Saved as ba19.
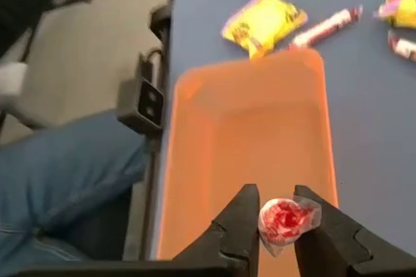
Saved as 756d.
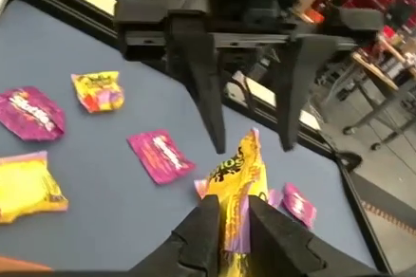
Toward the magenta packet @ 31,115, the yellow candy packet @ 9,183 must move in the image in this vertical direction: up.
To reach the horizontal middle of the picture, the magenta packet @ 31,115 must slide right.
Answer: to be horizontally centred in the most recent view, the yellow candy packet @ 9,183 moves right.
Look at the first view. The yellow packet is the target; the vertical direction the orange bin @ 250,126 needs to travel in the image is up.
